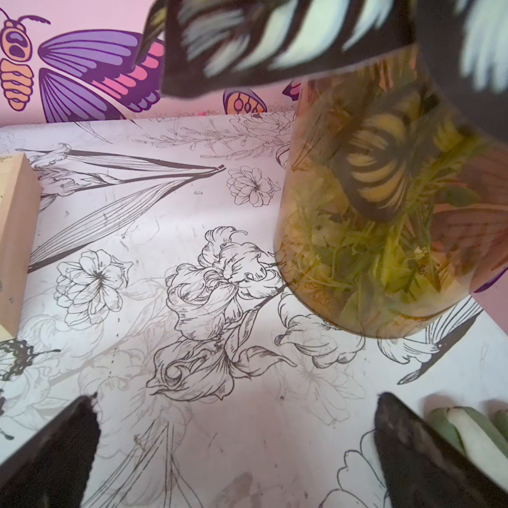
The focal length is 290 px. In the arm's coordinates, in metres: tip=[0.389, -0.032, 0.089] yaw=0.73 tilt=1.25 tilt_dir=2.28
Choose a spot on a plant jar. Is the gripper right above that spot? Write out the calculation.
Plant jar: pixel (384, 220)
Where the gripper would land: (224, 465)
Gap right in the picture ≈ 0.075 m
Gap up in the picture ≈ 0.082 m
Picture right, in the arm's axes = (cos(yaw), sin(yaw)) = (cos(0.73), sin(0.73)) = (0.745, 0.667)
Picture up, in the arm's axes = (-sin(yaw), cos(yaw)) = (-0.667, 0.745)
Move = gap right * picture right + gap up * picture up = 0.075 * (0.745, 0.667) + 0.082 * (-0.667, 0.745) = (0.001, 0.111) m
Goal = tip + move = (0.389, -0.032) + (0.001, 0.111) = (0.390, 0.079) m
Length of the move = sqrt(0.001^2 + 0.111^2) = 0.111 m
Lined up (within 0.02 m)? 0.111 >= 0.02, so no
